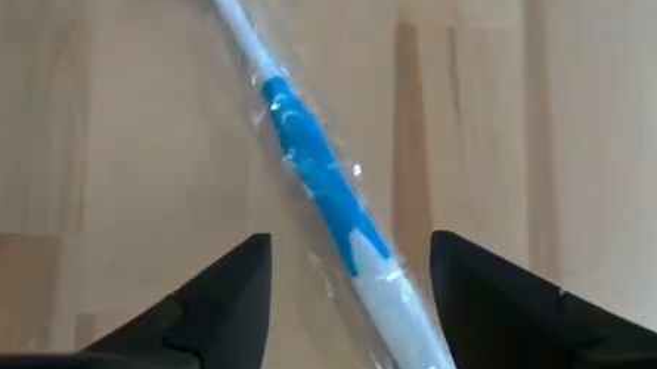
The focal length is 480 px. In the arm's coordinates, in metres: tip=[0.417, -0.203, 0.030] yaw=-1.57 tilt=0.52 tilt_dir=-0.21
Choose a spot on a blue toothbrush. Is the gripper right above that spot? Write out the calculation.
Blue toothbrush: at (312, 174)
Where the gripper would land: (337, 244)
Error right in the picture: about -0.008 m
Error up in the picture: about 0.020 m
Picture right, in the arm's axes = (cos(yaw), sin(yaw)) = (cos(-1.57), sin(-1.57)) = (0.001, -1.000)
Picture up, in the arm's axes = (-sin(yaw), cos(yaw)) = (1.000, 0.001)
Move = error right * picture right + error up * picture up = -0.008 * (0.001, -1.000) + 0.020 * (1.000, 0.001) = (0.020, 0.008) m
New position = tip + move = (0.417, -0.203) + (0.020, 0.008) = (0.437, -0.195) m
Distance to move = sqrt(0.020^2 + 0.008^2) = 0.022 m
Lined up (within 0.02 m)? 0.022 >= 0.02, so no
